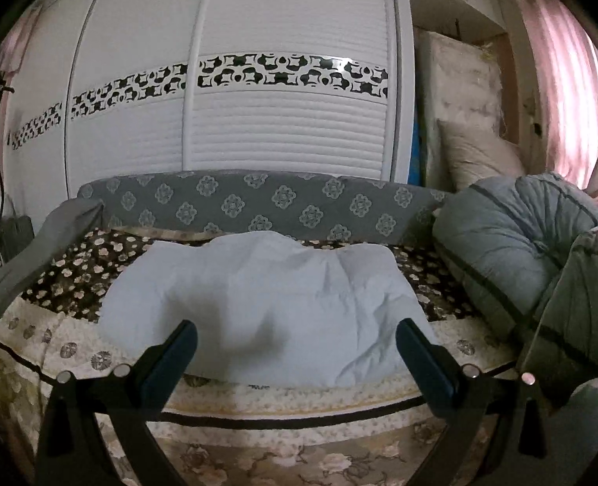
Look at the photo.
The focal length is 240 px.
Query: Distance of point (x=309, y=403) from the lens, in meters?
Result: Roughly 0.302 m
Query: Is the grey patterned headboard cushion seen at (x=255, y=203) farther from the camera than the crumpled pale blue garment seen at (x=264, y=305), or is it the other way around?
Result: The grey patterned headboard cushion
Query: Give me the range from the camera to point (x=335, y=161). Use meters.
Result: Roughly 1.041 m
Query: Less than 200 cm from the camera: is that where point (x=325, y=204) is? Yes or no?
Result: Yes
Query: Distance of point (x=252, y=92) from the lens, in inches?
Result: Roughly 35.2 in
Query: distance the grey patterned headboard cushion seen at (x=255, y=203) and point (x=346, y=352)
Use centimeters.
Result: Roughly 64.9 cm
